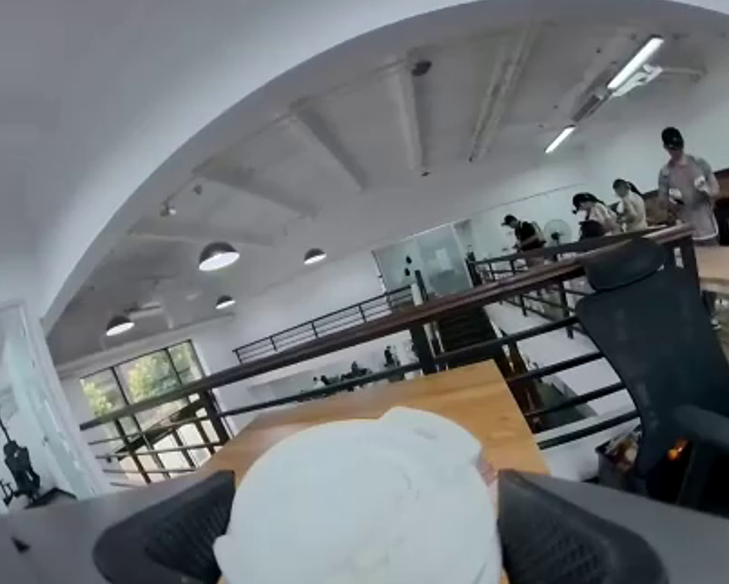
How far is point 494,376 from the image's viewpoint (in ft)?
2.378

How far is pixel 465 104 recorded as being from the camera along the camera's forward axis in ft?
11.879

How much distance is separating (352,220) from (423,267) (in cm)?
182.5

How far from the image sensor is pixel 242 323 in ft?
21.076

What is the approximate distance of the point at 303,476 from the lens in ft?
0.235

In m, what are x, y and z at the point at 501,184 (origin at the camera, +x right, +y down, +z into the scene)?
(2.822, -2.319, 5.366)

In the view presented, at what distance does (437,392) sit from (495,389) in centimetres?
16.9

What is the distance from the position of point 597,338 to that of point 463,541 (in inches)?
34.57

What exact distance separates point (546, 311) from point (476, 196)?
3462mm

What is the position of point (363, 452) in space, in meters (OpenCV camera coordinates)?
(0.000, 0.051, 0.079)

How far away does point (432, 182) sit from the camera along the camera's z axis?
18.206 feet

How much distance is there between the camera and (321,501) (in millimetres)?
64

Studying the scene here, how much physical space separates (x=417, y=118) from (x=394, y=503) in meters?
4.629

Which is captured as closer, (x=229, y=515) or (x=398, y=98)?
(x=229, y=515)

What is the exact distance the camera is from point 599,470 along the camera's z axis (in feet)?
2.316

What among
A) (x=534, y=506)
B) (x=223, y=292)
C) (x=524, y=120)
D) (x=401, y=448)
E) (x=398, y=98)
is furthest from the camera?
(x=223, y=292)

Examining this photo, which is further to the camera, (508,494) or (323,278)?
(323,278)

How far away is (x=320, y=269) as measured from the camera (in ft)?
19.989

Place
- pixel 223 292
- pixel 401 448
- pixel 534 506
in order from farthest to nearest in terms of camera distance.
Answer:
pixel 223 292 > pixel 401 448 > pixel 534 506

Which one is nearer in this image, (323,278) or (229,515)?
(229,515)

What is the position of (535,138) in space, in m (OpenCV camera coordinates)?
(3.429, -3.229, 4.870)

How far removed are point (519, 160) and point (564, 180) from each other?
1.051 meters

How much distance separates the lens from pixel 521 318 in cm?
335.1
